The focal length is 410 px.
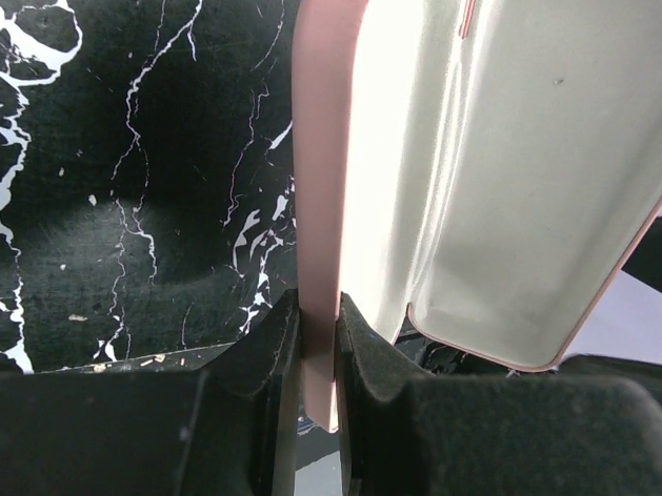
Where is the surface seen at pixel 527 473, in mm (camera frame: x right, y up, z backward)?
(14, -16, -29)

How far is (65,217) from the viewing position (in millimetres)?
156

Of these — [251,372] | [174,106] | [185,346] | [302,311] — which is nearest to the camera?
[251,372]

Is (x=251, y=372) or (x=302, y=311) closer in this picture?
(x=251, y=372)

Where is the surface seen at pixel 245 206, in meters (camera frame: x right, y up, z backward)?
(-0.044, 0.021, -0.211)

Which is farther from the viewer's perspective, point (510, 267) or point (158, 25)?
point (510, 267)

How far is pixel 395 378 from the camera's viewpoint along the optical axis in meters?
0.074

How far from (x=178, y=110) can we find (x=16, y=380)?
0.156m

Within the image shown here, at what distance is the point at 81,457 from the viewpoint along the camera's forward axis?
1.14 inches

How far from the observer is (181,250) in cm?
19.6

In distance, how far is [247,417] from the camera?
0.046 metres

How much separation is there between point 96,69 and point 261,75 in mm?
69

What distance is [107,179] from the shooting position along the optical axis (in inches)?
6.32

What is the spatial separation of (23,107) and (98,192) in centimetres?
3.8

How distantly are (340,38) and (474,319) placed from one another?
0.156 m

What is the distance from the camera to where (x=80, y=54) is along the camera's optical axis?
0.138m

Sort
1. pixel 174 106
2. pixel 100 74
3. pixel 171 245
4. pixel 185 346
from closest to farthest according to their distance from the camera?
pixel 100 74
pixel 174 106
pixel 171 245
pixel 185 346

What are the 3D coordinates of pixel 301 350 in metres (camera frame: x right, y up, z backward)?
(-0.009, -0.032, -0.129)

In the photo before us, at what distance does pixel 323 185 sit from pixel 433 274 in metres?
0.118

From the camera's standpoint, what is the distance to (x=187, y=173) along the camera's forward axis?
18.2 centimetres

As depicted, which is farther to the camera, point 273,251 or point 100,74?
point 273,251

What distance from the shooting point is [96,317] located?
181 mm

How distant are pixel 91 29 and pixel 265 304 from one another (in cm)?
16.3
